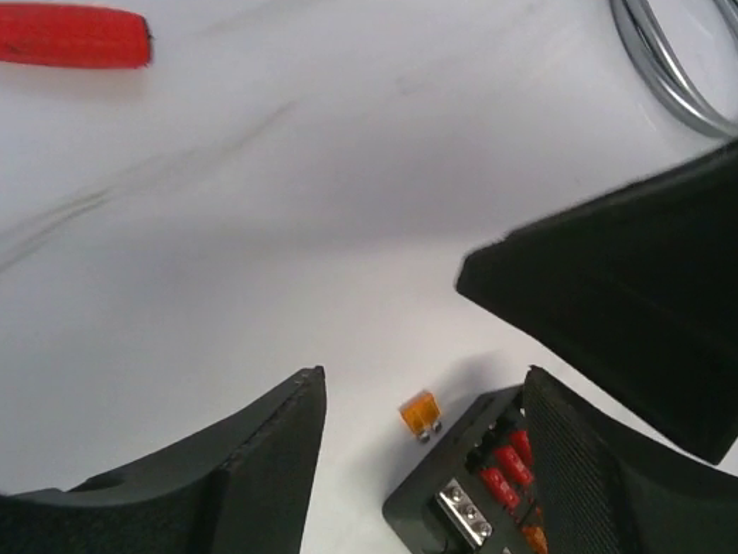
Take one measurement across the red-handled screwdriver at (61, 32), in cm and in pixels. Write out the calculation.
Real size ≈ 2.2 cm
Endpoints: (60, 66), (62, 5)
Apparent size = √((62 - 60)² + (66 - 5)²) = 61 px
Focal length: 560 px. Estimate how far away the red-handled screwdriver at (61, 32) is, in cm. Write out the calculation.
Distance = focal length · real size / apparent size = 560 · 2.2 / 61 = 20.2 cm
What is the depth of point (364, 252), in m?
0.27
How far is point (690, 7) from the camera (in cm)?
56.9
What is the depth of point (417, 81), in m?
0.33
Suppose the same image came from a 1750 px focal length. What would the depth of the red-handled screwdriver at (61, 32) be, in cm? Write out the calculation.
Distance = focal length · real size / apparent size = 1750 · 2.2 / 61 = 63.1 cm
